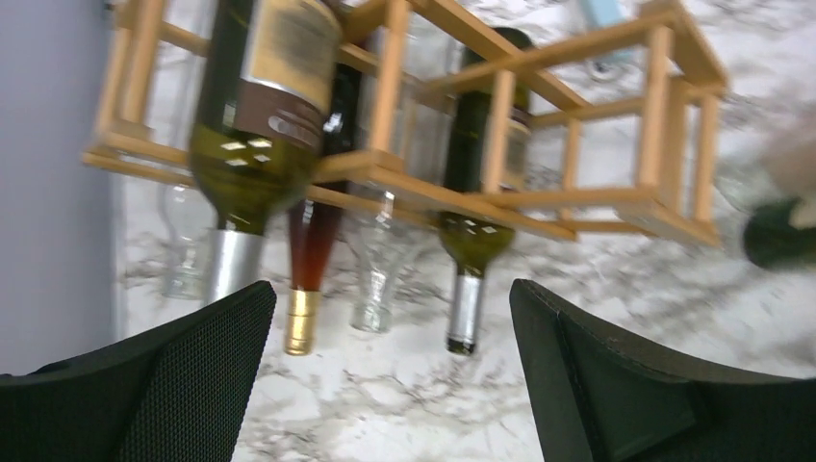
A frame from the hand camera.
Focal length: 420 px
### In a pixel editor, which arrow, right or left, would you hold to drag a marker placed on the dark green bottle at (777, 238) over to the green wine bottle at (265, 98)?
(A) left
(B) right
(A) left

### In the camera image, is it false that the green wine bottle at (265, 98) isn't on the dark green bottle at (777, 238)'s right?
(A) yes
(B) no
(B) no

### If objects were handed over in order from the top of the image to the bottom, which of the dark green bottle at (777, 238) or the green wine bottle at (265, 98) would be handed over first?
(A) the green wine bottle
(B) the dark green bottle
(A) the green wine bottle

### Towing the green wine bottle at (265, 98) and the dark green bottle at (777, 238) away from the lens together, is the dark green bottle at (777, 238) the trailing one?
(A) yes
(B) no
(B) no

